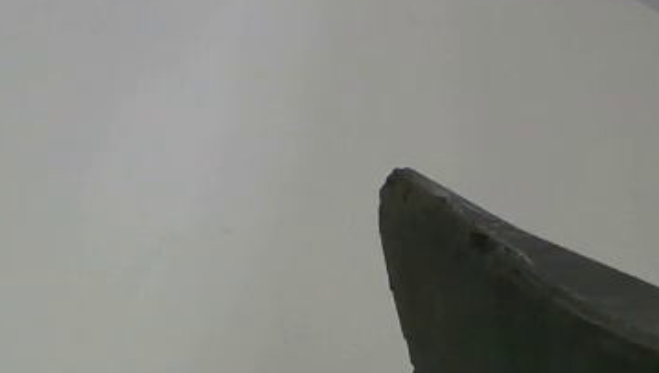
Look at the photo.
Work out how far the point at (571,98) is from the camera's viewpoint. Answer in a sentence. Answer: The picture puts the point at (571,98) at a depth of 67.3 cm.
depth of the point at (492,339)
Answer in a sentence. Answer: The point at (492,339) has a depth from the camera of 11.0 cm.
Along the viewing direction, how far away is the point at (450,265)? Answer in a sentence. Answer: From where the picture was taken, the point at (450,265) is about 12.3 cm away.
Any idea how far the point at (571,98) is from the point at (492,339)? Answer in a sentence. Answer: A string stretched from the point at (571,98) to the point at (492,339) would measure 59.4 cm.
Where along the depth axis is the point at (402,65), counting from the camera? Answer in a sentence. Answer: The point at (402,65) has a depth from the camera of 58.2 cm.
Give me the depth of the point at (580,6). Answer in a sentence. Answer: From the viewpoint of this photo, the point at (580,6) is 74.0 cm away.
